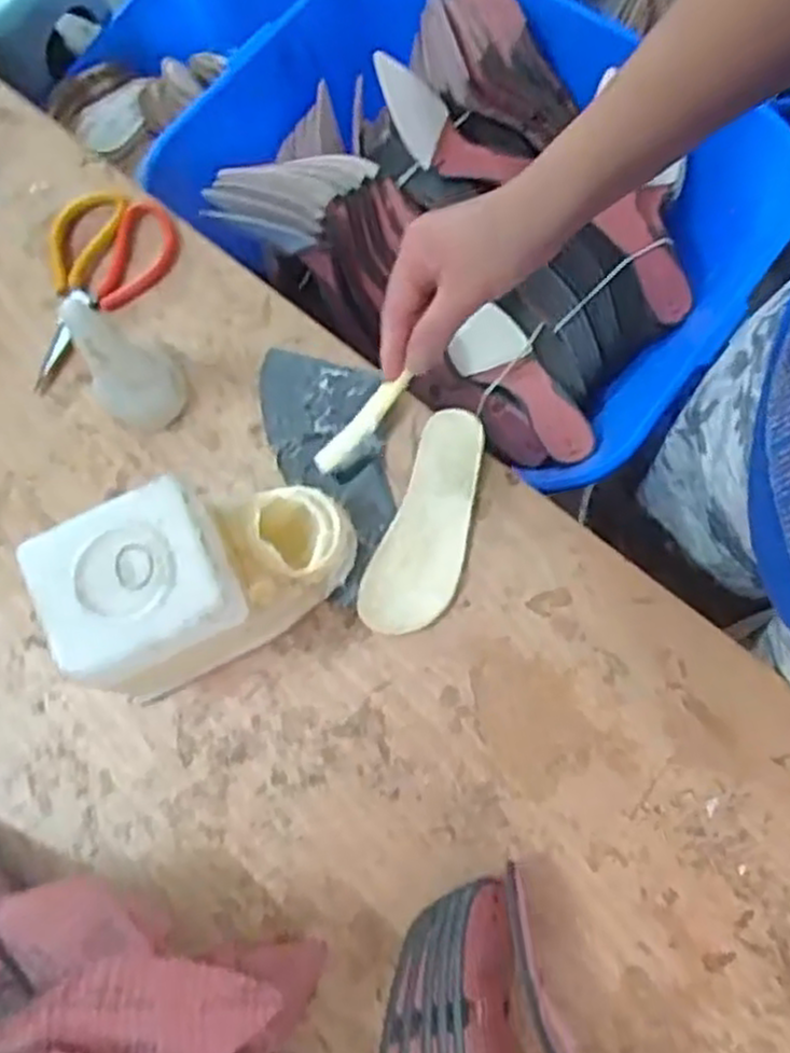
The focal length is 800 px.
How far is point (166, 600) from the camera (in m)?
0.514
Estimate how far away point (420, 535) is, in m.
0.619
